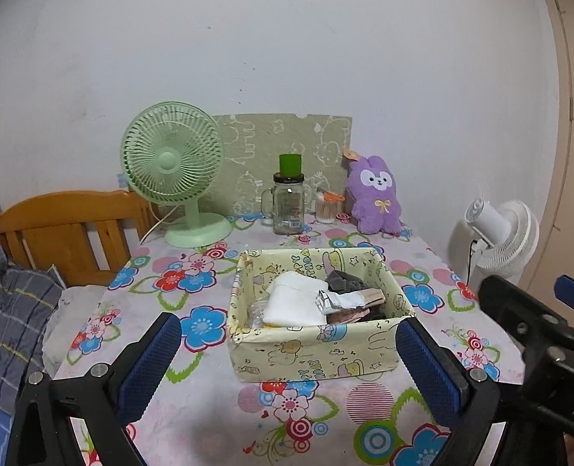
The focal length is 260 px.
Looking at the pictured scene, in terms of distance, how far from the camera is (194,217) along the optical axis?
0.61 metres

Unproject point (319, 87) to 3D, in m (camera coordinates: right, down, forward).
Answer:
(0.086, -0.386, 0.618)

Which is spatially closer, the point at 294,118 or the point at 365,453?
the point at 365,453

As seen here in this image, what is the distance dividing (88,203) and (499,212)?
4.440 feet

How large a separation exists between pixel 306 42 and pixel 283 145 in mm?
301

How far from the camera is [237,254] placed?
55.1cm

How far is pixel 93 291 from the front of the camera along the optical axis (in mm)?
524

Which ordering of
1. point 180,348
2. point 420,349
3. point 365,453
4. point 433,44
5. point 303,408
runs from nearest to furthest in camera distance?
point 420,349, point 365,453, point 303,408, point 180,348, point 433,44

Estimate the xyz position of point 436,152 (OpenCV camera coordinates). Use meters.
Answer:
(0.475, -0.259, 0.713)

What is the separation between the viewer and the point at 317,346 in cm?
24.2

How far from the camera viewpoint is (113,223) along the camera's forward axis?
687mm

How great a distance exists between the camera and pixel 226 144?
0.67 meters

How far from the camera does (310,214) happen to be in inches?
29.26

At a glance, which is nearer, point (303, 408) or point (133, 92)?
point (303, 408)

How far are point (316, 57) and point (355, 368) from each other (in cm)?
69.5

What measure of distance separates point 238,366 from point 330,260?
196 millimetres

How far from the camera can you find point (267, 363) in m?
0.24

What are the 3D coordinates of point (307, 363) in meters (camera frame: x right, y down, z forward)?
(0.021, 0.137, 0.253)

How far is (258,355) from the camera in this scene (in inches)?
9.32

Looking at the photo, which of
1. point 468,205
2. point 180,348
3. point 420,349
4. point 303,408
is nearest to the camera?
point 420,349

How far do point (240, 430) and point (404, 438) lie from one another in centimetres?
17.7

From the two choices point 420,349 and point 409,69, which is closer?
point 420,349

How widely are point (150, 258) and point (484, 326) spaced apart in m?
0.67
